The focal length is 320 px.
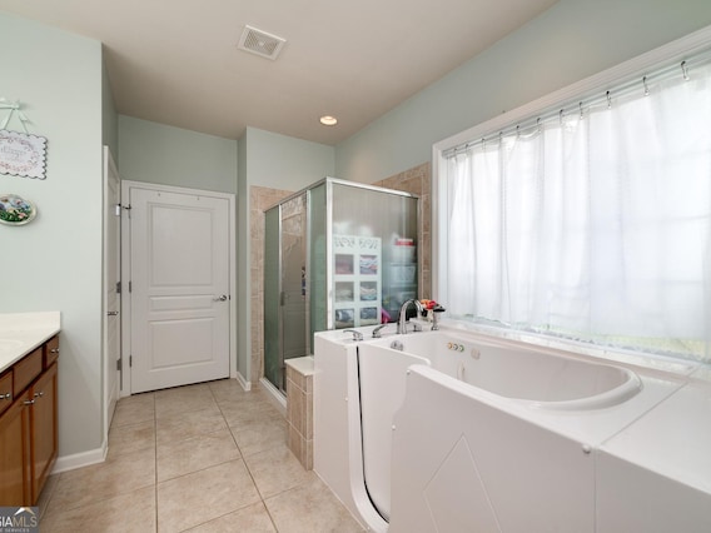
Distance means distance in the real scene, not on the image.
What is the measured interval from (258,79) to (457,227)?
189cm

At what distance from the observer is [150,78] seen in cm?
246

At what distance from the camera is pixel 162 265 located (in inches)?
128

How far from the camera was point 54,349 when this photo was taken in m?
1.83

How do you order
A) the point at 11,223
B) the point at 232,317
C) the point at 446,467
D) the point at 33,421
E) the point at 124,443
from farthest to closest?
1. the point at 232,317
2. the point at 124,443
3. the point at 11,223
4. the point at 33,421
5. the point at 446,467

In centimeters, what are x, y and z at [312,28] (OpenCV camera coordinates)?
(-26, -144, 194)

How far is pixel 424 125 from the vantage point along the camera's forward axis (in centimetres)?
255

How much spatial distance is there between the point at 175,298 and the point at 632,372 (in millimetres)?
3608

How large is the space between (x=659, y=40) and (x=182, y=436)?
140 inches

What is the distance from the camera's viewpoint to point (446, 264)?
2397mm

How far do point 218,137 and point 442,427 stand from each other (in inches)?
144

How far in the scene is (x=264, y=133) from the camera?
3410 millimetres

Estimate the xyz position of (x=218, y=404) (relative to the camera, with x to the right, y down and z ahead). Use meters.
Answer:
(-1.24, 1.25, 2.91)

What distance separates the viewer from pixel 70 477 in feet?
6.23

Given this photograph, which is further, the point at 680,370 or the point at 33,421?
the point at 33,421

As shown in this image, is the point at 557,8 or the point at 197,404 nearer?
the point at 557,8

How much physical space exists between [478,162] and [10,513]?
282 centimetres

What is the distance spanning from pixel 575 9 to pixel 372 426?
238 cm

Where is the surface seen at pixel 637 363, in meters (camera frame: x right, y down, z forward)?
(1.22, 0.42, 1.36)

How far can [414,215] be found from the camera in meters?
2.61

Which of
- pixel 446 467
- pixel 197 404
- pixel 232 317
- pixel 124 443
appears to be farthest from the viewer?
pixel 232 317

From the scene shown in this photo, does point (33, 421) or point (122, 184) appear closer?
point (33, 421)

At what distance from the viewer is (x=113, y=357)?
279 centimetres
